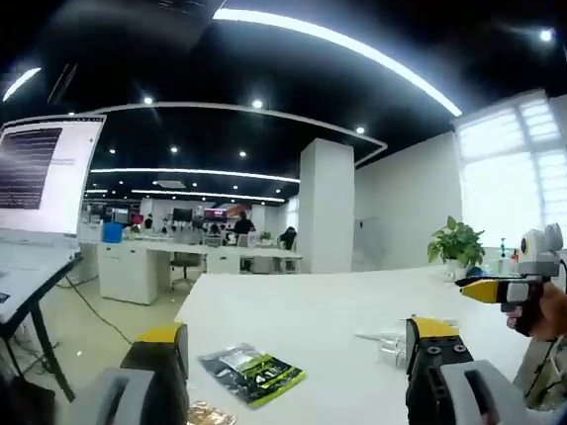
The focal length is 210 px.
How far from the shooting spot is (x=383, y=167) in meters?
3.422

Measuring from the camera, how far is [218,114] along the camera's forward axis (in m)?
2.786

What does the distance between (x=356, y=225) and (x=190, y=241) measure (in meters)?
3.107

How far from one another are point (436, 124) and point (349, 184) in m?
1.723

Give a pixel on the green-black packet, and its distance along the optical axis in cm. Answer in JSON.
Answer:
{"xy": [252, 372], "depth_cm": 25.8}

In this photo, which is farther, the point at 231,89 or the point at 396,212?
the point at 396,212

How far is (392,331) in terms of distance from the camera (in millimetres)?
394

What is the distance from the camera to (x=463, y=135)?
6.142 ft

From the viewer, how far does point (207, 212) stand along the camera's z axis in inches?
195.78

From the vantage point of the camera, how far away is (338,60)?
1.697 meters

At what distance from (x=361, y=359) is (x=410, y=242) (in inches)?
114.74

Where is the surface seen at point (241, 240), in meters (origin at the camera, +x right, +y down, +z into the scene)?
(-0.719, 0.480, 3.545)

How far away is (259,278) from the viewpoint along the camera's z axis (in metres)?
1.032

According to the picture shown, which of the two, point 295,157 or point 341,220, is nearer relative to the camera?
point 341,220

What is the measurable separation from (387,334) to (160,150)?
4.708 metres

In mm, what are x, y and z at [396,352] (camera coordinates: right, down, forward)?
(203, 250, 275)

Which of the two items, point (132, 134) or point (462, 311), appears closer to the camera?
point (462, 311)

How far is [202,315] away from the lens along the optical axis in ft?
1.558
